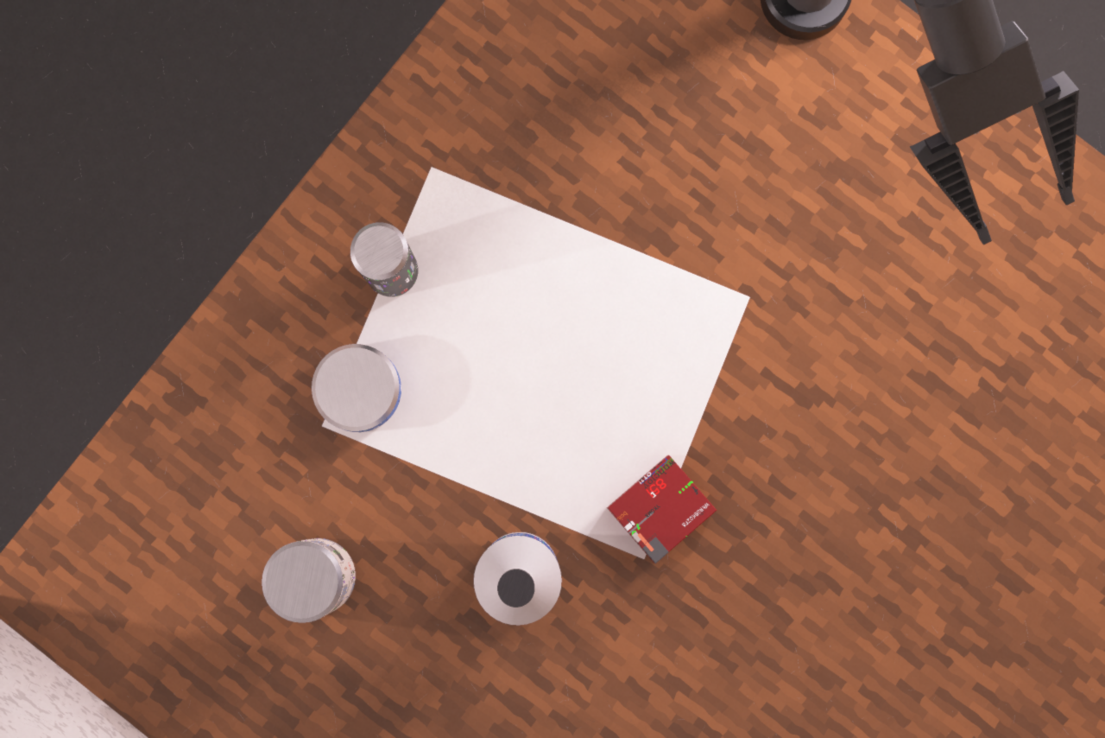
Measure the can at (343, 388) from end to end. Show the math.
True span: about 8.6 cm
Edge pixels: (312, 388), (400, 388)
Apparent span = 400 - 312 = 88 px
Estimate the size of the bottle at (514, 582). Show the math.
True span: about 7.8 cm
Edge pixels: (486, 611), (550, 547)
Apparent span = sqrt((550 - 486)^2 + (611 - 547)^2) = 91 px
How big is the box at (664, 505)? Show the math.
True span: about 7.9 cm
Edge pixels: (631, 535), (692, 482)
Apparent span = sqrt((692 - 631)^2 + (535 - 482)^2) = 81 px
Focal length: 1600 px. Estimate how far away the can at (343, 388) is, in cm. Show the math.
Distance from the camera = focal length * true span / apparent span = 1600 * 8.6 / 88 = 156.4 cm
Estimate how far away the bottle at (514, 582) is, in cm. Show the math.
Distance from the camera = focal length * true span / apparent span = 1600 * 7.8 / 91 = 137.1 cm
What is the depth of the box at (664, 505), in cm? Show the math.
Distance from the camera = focal length * true span / apparent span = 1600 * 7.9 / 81 = 156.0 cm
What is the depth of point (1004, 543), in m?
1.578
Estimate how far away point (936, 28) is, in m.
1.136
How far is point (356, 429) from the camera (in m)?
1.548
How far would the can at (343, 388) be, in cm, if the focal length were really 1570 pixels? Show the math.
Distance from the camera = focal length * true span / apparent span = 1570 * 8.6 / 88 = 153.4 cm
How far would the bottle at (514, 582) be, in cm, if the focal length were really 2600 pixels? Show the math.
Distance from the camera = focal length * true span / apparent span = 2600 * 7.8 / 91 = 222.9 cm
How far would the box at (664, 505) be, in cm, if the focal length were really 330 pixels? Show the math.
Distance from the camera = focal length * true span / apparent span = 330 * 7.9 / 81 = 32.2 cm
